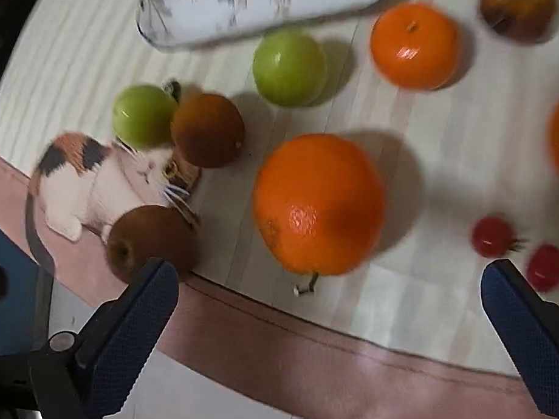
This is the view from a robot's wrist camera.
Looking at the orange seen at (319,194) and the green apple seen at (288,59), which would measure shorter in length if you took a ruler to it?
The green apple.
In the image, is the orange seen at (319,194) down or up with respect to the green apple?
Down.
